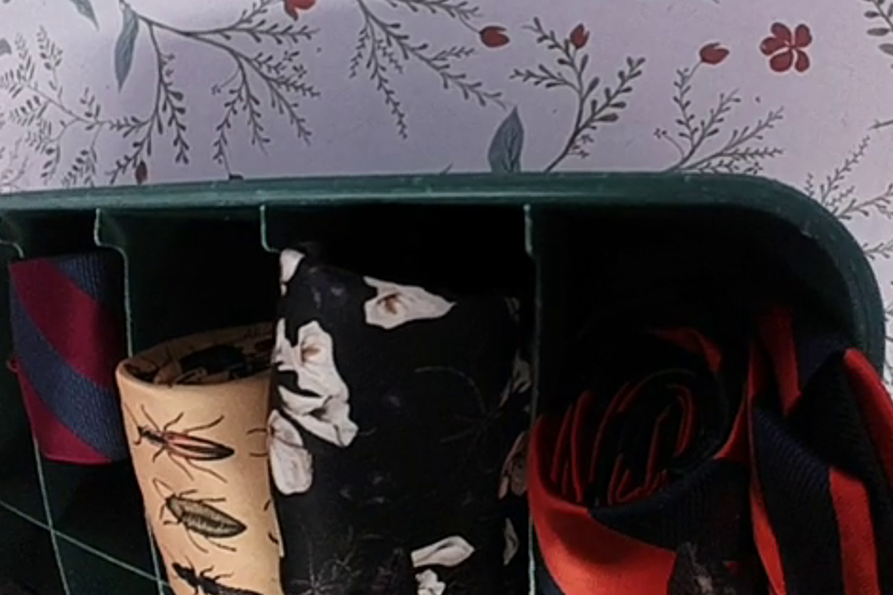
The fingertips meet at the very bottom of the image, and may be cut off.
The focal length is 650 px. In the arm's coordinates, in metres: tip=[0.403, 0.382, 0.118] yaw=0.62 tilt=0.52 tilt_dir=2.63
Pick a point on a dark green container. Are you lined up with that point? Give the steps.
Dark green container: at (46, 524)
Where the gripper would land: (559, 537)
Gap right in the picture ≈ -0.192 m
Gap up in the picture ≈ -0.044 m, ignoring height (the point only appears above the landing spot because of the viewpoint)
Picture right, in the arm's axes = (cos(yaw), sin(yaw)) = (cos(0.62), sin(0.62)) = (0.814, 0.581)
Picture up, in the arm's axes = (-sin(yaw), cos(yaw)) = (-0.581, 0.814)
Move = gap right × picture right + gap up × picture up = -0.192 × (0.814, 0.581) + (-0.044) × (-0.581, 0.814) = (-0.131, -0.147) m
Target = tip + move = (0.403, 0.382) + (-0.131, -0.147) = (0.272, 0.235) m
Length of the move = √((-0.131)² + (-0.147)²) = 0.197 m
Lined up (within 0.02 m)? 0.197 ≥ 0.02, so no
